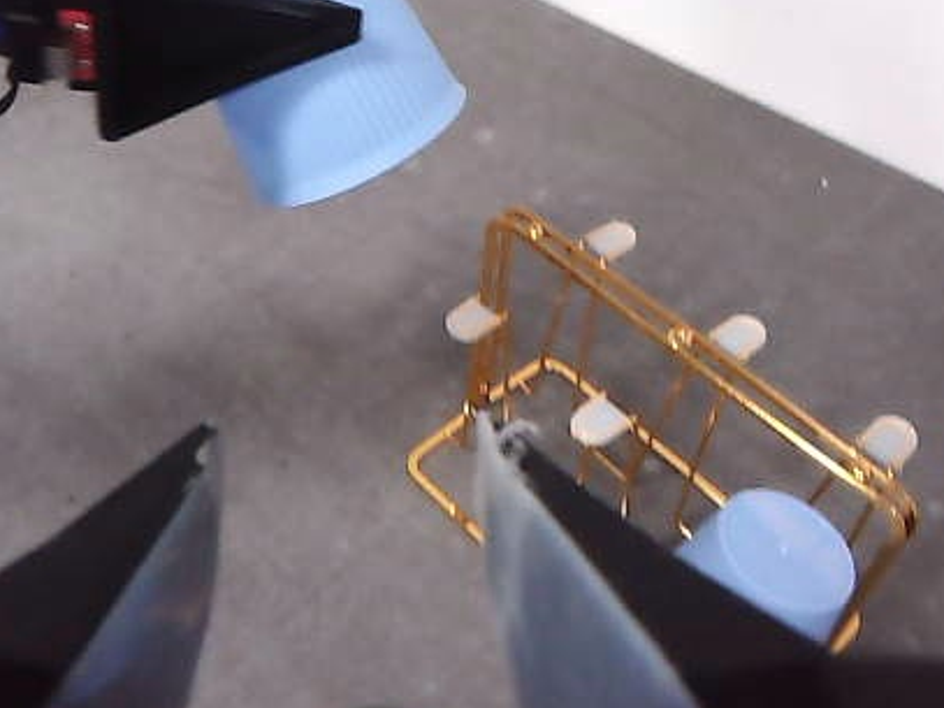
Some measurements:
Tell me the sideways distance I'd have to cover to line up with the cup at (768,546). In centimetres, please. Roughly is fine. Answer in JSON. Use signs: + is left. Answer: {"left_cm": -16}
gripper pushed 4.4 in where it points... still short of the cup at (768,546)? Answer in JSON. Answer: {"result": true}
